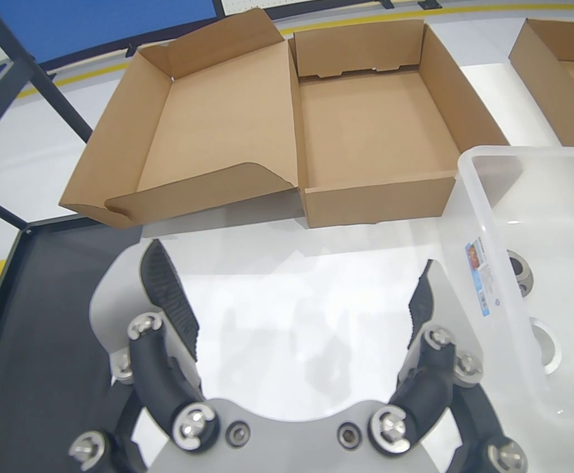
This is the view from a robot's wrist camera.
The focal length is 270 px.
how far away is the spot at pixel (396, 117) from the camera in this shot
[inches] 14.8 inches
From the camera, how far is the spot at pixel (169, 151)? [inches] 12.8 inches
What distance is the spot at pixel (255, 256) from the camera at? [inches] 11.5 inches
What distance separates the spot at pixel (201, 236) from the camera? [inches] 12.2 inches
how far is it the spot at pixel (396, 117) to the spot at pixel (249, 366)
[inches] 14.4 inches
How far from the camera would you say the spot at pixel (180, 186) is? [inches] 9.2 inches
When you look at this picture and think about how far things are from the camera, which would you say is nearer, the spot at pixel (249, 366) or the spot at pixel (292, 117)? The spot at pixel (249, 366)
